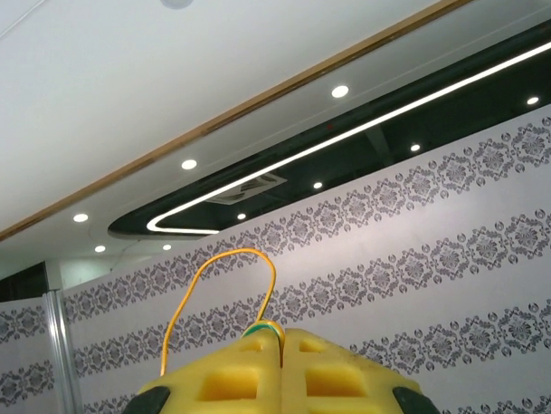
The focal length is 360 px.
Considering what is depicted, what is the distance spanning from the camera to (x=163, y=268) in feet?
2.683

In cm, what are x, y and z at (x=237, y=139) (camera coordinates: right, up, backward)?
(-29.5, 53.0, -279.6)

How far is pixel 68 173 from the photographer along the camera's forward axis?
264.4 cm

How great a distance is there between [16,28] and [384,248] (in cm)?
182.6

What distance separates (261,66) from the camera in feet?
7.158

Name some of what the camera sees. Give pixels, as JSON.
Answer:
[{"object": "thin yellow cable", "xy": [233, 251]}]

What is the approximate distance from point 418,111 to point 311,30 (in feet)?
5.063

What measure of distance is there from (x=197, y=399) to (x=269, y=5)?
2.027m

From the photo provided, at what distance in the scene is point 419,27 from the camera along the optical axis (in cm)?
214.0

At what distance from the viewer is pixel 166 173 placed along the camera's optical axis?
2.979 metres

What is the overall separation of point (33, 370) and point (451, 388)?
2.952ft

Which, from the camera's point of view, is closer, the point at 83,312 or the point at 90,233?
the point at 83,312

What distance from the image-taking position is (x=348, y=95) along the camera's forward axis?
2.661m

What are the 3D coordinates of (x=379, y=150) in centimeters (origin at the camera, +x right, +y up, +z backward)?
(97.0, 52.2, -330.7)

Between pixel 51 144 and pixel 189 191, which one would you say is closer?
pixel 51 144

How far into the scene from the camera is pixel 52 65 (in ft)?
5.841

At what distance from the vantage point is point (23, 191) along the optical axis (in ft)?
8.846

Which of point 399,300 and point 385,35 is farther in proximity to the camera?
point 385,35
